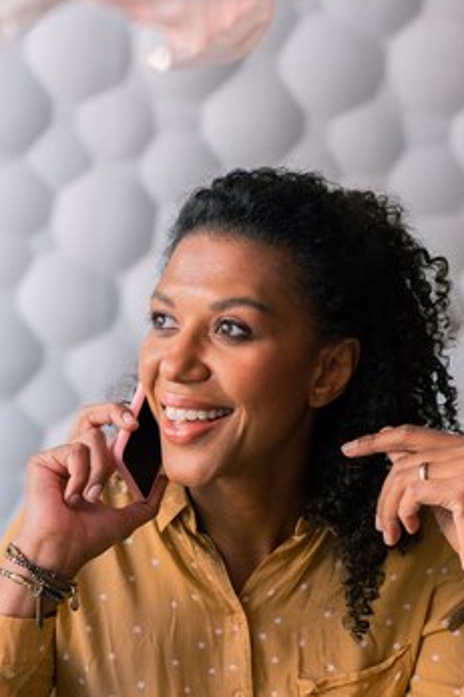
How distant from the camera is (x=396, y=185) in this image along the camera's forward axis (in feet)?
13.1

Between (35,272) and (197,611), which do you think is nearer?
(197,611)

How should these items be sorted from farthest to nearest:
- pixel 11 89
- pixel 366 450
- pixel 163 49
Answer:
pixel 11 89
pixel 366 450
pixel 163 49

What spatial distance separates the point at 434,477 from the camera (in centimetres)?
159

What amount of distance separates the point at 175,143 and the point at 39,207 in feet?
1.30

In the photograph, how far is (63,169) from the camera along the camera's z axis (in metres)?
3.92

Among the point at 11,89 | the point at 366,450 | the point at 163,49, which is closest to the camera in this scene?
the point at 163,49

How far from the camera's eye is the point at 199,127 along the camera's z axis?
3.94 metres

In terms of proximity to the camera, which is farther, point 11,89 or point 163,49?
point 11,89

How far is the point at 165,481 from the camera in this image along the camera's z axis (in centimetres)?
172

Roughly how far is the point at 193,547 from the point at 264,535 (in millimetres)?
98

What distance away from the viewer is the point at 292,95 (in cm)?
393

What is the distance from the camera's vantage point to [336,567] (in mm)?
1738

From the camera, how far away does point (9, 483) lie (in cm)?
405

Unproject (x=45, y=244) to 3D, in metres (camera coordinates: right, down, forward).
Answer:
(-0.50, -0.28, 3.95)

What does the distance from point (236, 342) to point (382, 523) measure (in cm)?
26

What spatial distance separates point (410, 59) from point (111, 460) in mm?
2508

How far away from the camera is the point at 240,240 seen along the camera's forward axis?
173 centimetres

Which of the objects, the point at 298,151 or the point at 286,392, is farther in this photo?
the point at 298,151

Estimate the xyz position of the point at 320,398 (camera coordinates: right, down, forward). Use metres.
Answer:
(0.11, 0.06, 1.78)

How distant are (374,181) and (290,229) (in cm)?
228

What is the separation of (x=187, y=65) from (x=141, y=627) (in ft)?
2.55

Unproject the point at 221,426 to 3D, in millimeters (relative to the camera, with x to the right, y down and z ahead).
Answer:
(-11, 87, 1641)
